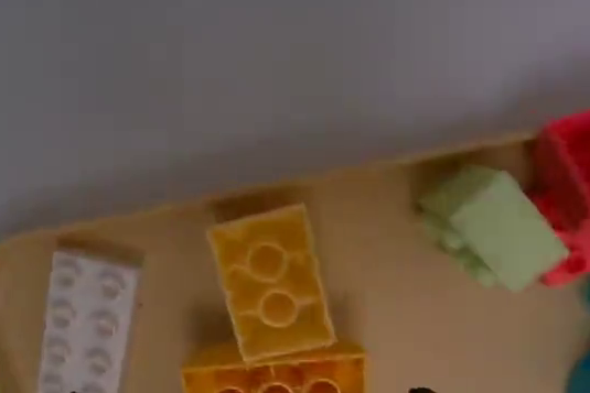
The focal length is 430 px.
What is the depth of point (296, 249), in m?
0.140
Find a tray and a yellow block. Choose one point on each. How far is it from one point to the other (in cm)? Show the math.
Tray: pixel (386, 299), depth ≈ 16.6 cm
Yellow block: pixel (272, 286), depth ≈ 14.1 cm
Gap in the image plane ≈ 4.6 cm
Depth gap = 16.6 - 14.1 = 2.5 cm
Straight-line distance = √(gap in the image plane² + depth gap²) = √(4.6² + 2.5²) = 5.2 cm
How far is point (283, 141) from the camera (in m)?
0.156
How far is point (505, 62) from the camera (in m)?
0.146
